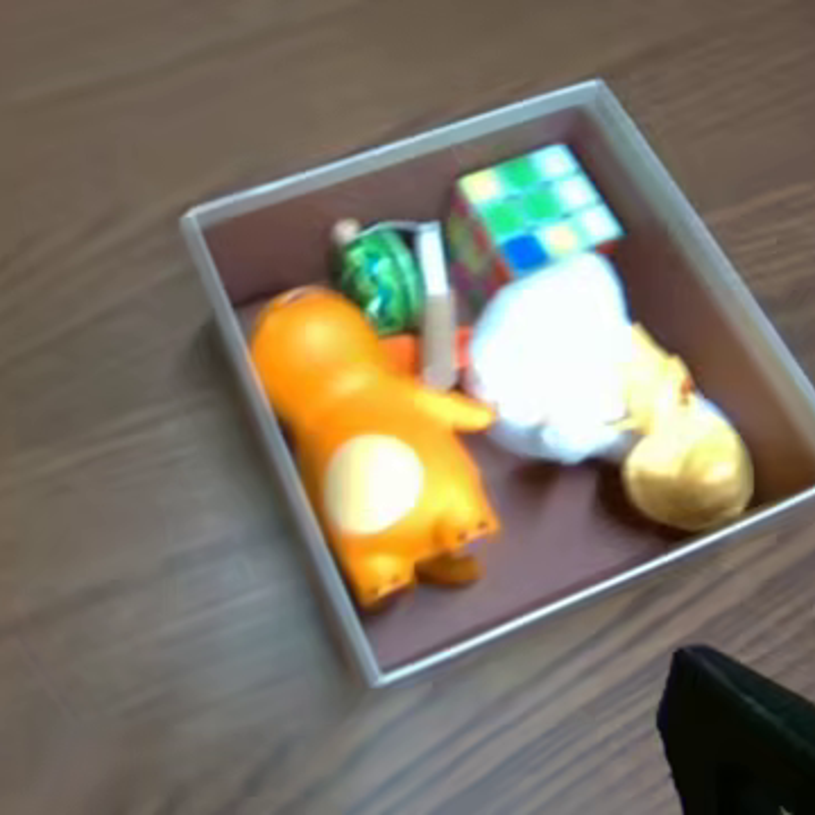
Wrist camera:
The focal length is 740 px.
fingertip-to-cube distance	11.4 inches.
lateral gap from the jaws to the container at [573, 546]	4.8 inches to the right.
the container depth along approach from the gripper tips	8.1 inches.
